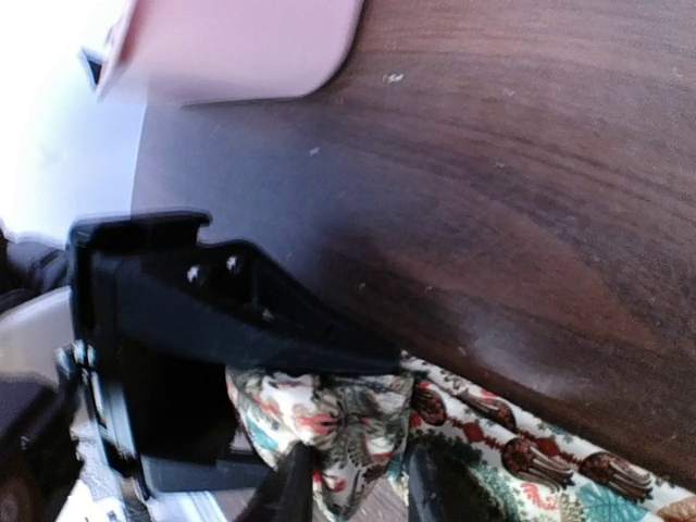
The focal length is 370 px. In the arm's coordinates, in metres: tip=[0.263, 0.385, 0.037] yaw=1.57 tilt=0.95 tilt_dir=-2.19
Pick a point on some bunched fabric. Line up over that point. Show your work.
Bunched fabric: pixel (348, 419)
Spot straight below the gripper: (359, 456)
Error right in the picture ≈ -0.003 m
Error up in the picture ≈ 0.011 m
Picture right, in the arm's axes = (cos(yaw), sin(yaw)) = (cos(1.57), sin(1.57)) = (0.001, 1.000)
Picture up, in the arm's axes = (-sin(yaw), cos(yaw)) = (-1.000, 0.001)
Move = error right × picture right + error up × picture up = -0.003 × (0.001, 1.000) + 0.011 × (-1.000, 0.001) = (-0.011, -0.003) m
Goal = tip + move = (0.263, 0.385) + (-0.011, -0.003) = (0.252, 0.382) m
Distance to move = √((-0.011)² + (-0.003)²) = 0.011 m
Lined up before the move (within 0.02 m)? 0.011 < 0.02, so yes
